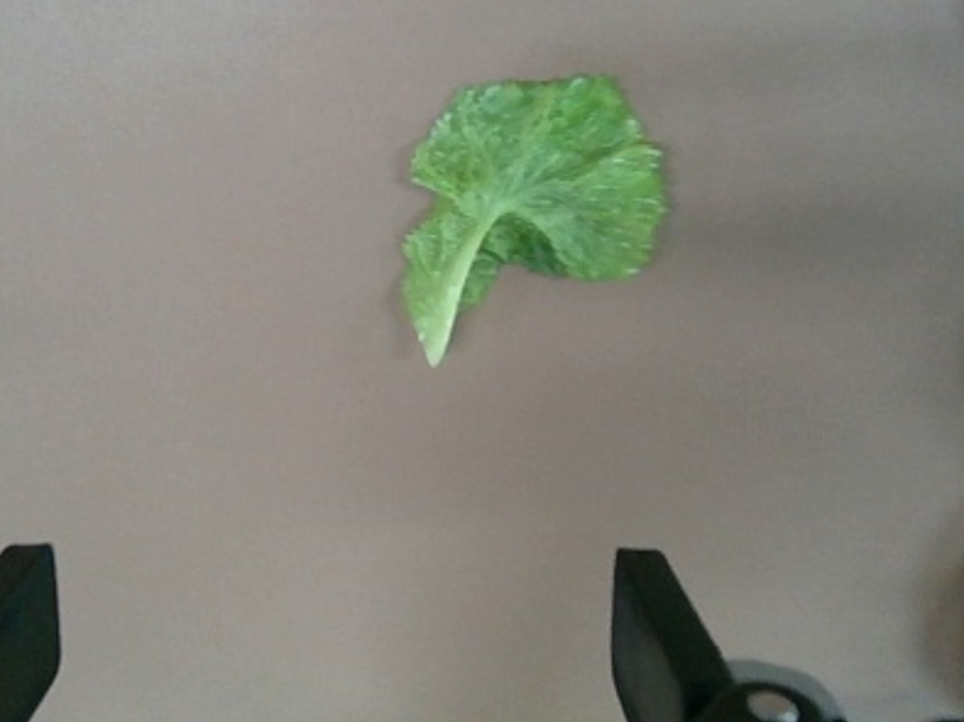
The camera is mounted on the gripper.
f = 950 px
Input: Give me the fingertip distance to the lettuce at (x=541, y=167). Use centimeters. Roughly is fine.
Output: 36 centimeters from the fingertips.
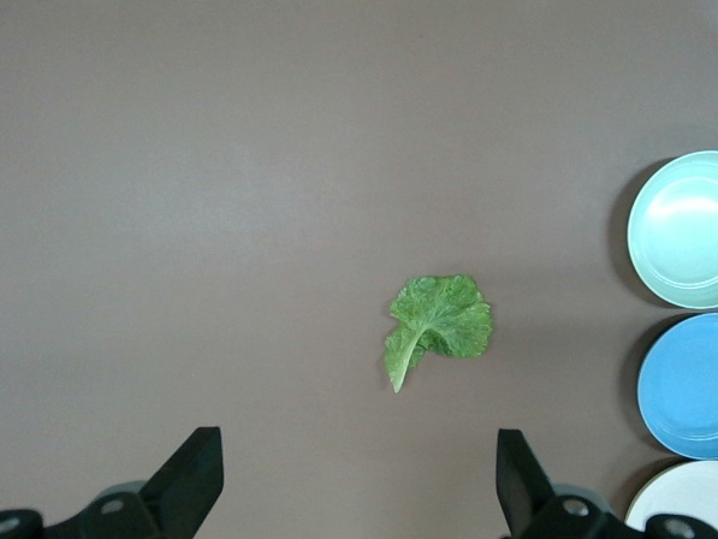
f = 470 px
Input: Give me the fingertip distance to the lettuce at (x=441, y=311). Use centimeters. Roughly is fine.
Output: 45 centimeters from the fingertips.
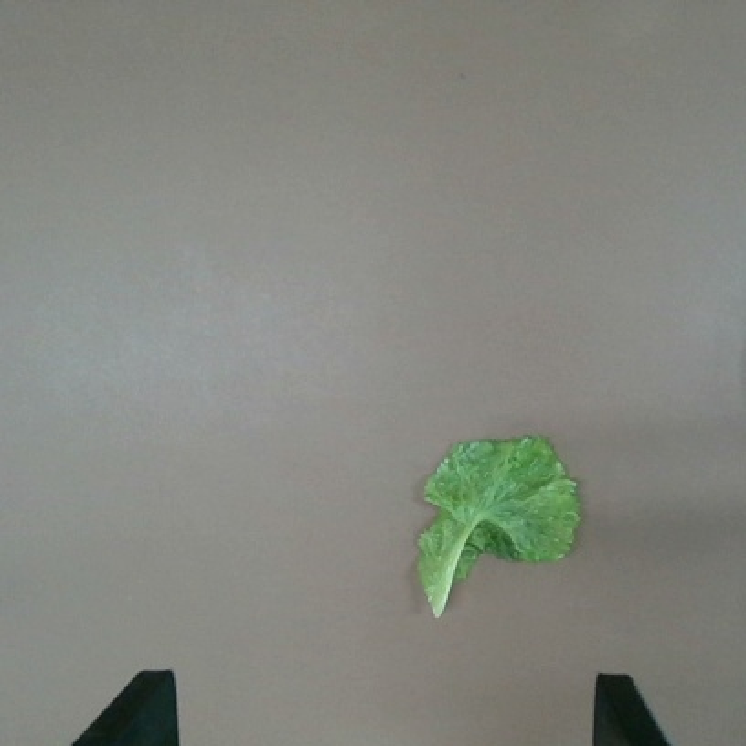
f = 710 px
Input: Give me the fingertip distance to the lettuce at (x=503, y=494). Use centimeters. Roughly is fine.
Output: 45 centimeters from the fingertips.
